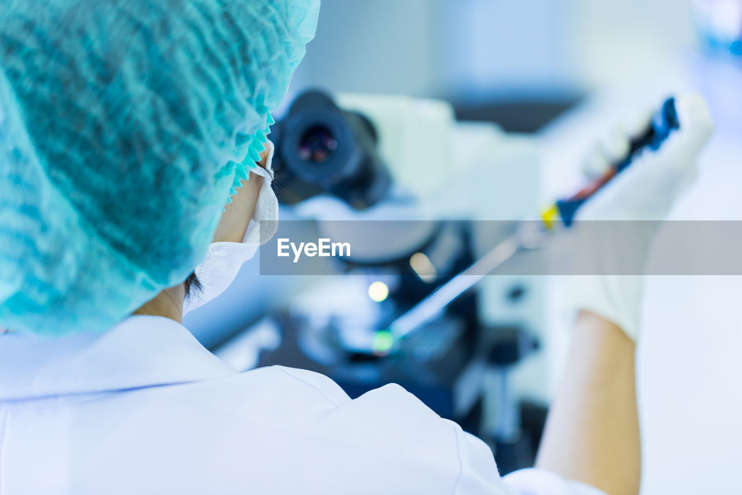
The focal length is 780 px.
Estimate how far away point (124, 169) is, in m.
0.33
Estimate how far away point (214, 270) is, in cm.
40.1
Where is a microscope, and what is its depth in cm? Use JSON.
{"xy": [412, 254], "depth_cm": 56.9}
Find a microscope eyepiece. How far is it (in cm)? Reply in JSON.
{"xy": [328, 154], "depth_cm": 46.8}
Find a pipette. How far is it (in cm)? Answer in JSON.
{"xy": [519, 241], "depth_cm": 59.7}
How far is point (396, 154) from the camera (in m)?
0.52
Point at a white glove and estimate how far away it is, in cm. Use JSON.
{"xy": [639, 204], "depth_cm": 54.4}
